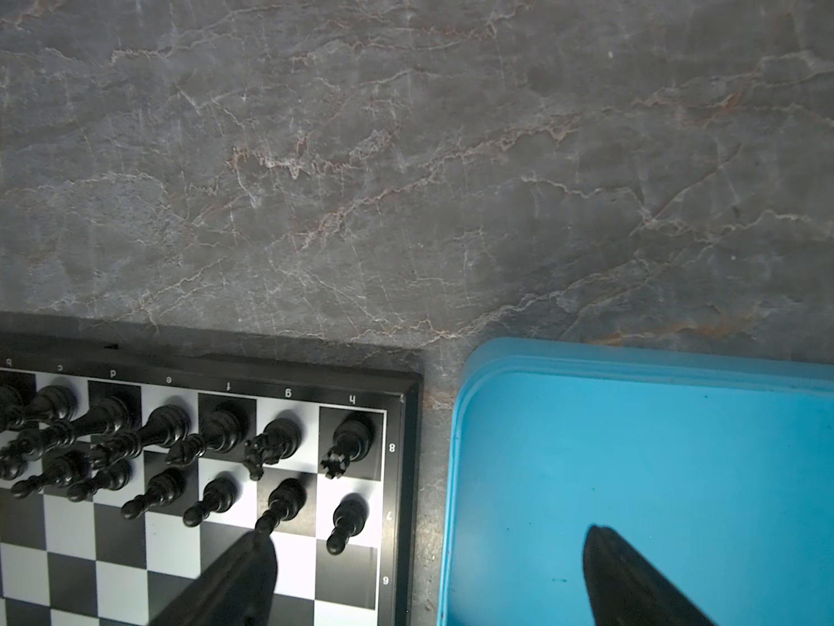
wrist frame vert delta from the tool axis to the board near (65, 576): 0.12 metres down
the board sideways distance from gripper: 0.20 metres left
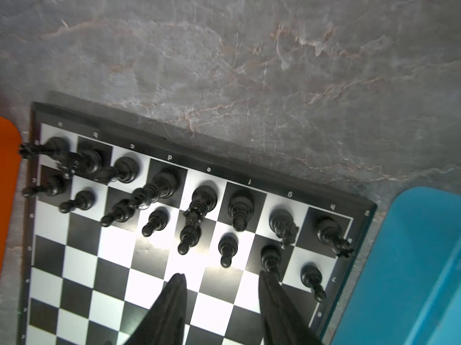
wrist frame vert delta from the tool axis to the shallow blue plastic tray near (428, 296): 0.02 metres down
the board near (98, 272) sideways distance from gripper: 0.11 metres left
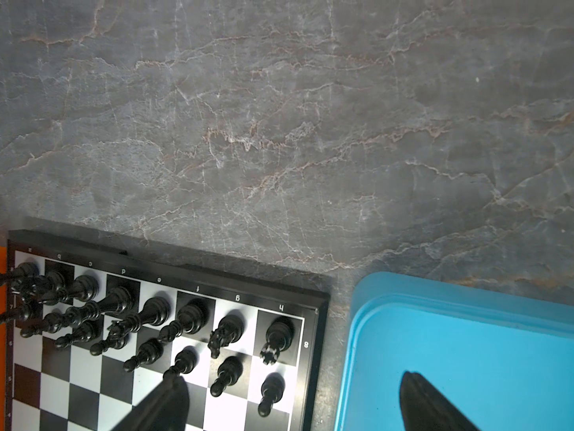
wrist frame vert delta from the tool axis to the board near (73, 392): 0.12 metres down
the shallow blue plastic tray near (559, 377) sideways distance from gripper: 0.16 metres right
